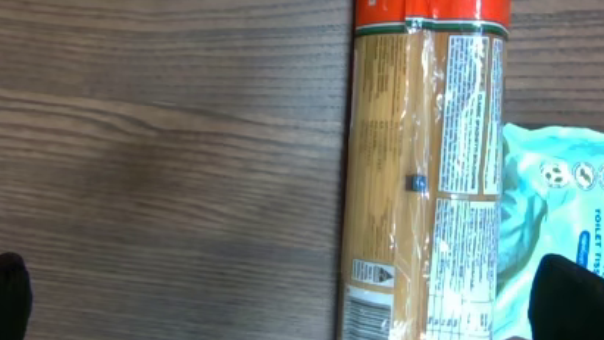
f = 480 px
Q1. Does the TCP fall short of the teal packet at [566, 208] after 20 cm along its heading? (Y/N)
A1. N

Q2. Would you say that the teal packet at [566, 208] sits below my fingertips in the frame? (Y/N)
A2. N

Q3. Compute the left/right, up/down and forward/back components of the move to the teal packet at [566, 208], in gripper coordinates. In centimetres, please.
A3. 15.0 to the right, 7.8 down, 12.6 forward

